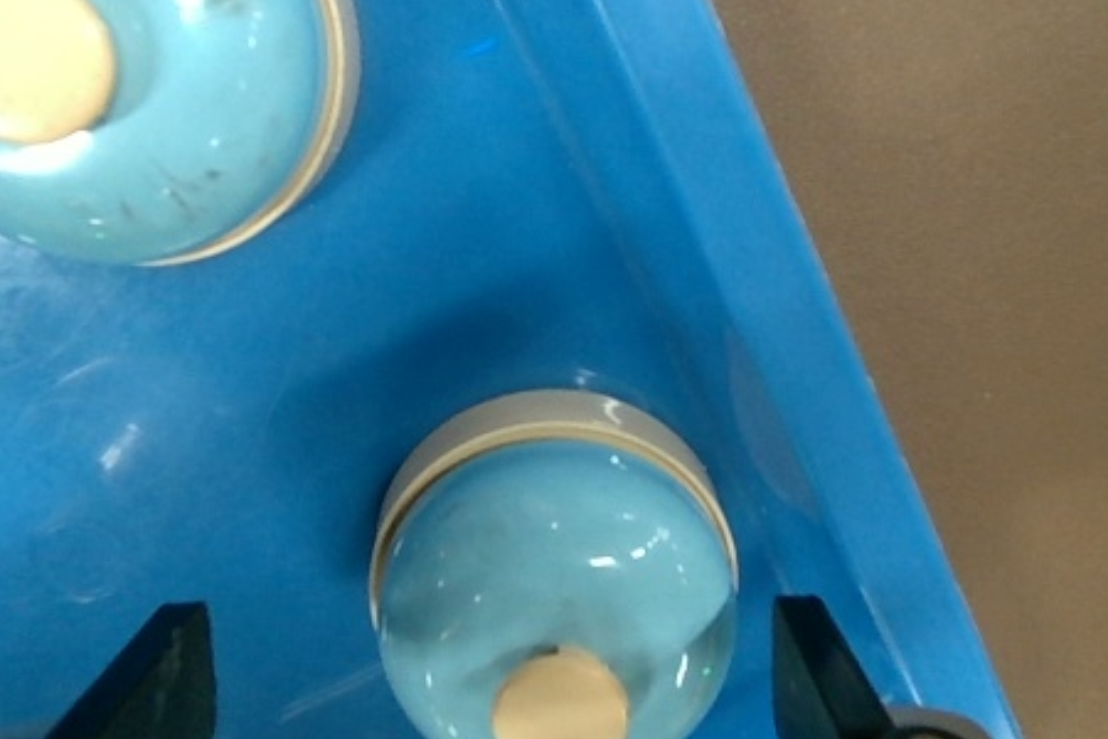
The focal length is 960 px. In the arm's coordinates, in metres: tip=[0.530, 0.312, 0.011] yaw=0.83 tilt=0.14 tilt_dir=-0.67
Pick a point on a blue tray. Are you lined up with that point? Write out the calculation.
Blue tray: pixel (25, 449)
Going straight down, the gripper lands at: (492, 617)
Error right in the image ≈ -0.082 m
Error up in the image ≈ 0.027 m
Image right, in the arm's axes = (cos(yaw), sin(yaw)) = (cos(0.83), sin(0.83)) = (0.675, 0.738)
Image up, in the arm's axes = (-sin(yaw), cos(yaw)) = (-0.738, 0.675)
Move = error right × image right + error up × image up = -0.082 × (0.675, 0.738) + 0.027 × (-0.738, 0.675) = (-0.075, -0.042) m
Target = tip + move = (0.530, 0.312) + (-0.075, -0.042) = (0.455, 0.270) m
Length of the move = √((-0.075)² + (-0.042)²) = 0.086 m
Lined up (within 0.02 m)? 0.086 ≥ 0.02, so no
